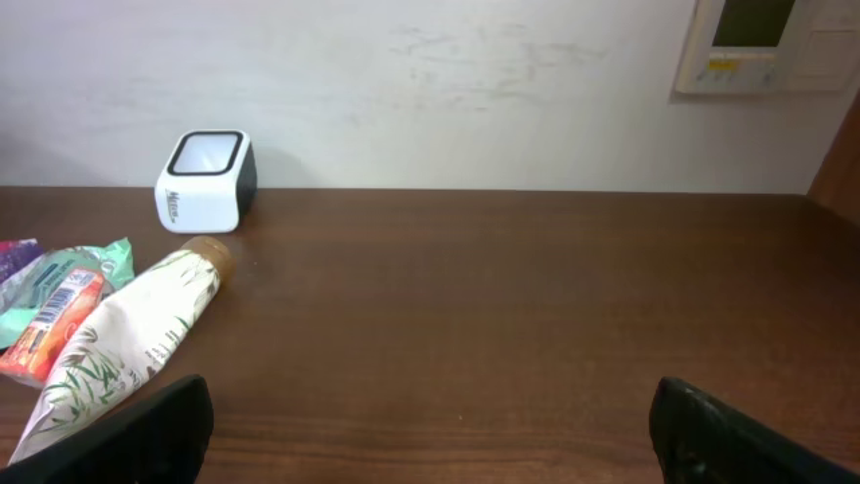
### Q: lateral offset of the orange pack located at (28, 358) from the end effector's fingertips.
24.9 centimetres to the left, roughly.

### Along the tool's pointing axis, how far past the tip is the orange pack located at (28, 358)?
14.2 centimetres more.

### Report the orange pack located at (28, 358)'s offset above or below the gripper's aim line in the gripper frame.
Shift 10.8 centimetres down.

